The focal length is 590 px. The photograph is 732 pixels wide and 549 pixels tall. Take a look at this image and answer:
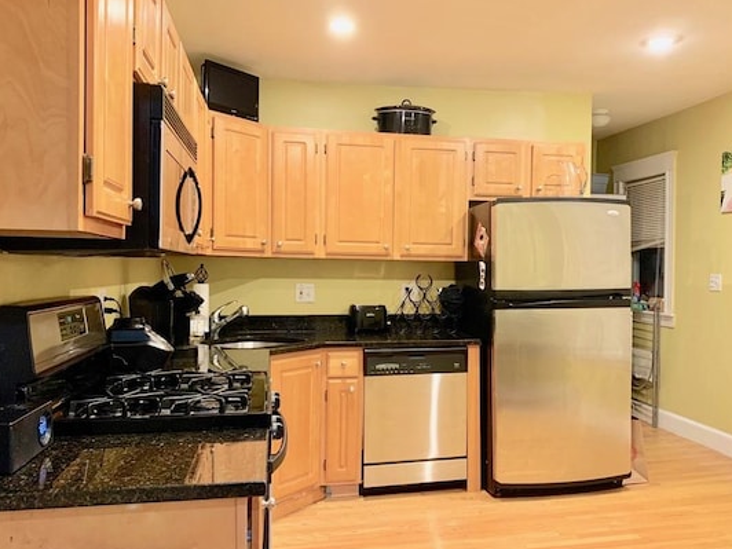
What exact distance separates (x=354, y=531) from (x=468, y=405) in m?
0.91

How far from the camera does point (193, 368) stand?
92.3 inches

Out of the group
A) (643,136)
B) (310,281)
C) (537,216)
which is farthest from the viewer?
(643,136)

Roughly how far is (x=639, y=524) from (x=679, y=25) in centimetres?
244

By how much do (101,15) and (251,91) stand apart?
2.27m

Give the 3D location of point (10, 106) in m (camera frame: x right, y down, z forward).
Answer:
(-0.68, -0.32, 1.18)

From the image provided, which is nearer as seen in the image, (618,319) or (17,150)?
(17,150)

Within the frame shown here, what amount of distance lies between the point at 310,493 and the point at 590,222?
2.09m

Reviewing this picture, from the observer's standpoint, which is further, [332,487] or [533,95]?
[533,95]

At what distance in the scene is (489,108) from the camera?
386 cm

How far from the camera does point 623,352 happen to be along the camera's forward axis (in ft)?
10.5

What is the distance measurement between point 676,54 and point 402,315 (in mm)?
2194

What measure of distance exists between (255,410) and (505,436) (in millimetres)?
1931

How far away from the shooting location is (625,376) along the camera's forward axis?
10.5 feet

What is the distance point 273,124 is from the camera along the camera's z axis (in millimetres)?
3684

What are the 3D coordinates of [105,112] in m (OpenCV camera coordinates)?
(-0.55, -0.34, 1.27)

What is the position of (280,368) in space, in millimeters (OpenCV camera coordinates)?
(-421, 461, 2917)

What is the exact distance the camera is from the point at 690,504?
10.0ft

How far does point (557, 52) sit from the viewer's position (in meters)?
3.16

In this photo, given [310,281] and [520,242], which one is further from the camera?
[310,281]

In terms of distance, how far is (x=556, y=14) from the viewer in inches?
106

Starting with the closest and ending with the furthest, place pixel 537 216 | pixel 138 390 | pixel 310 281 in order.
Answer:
1. pixel 138 390
2. pixel 537 216
3. pixel 310 281

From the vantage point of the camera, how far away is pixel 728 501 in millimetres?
3075
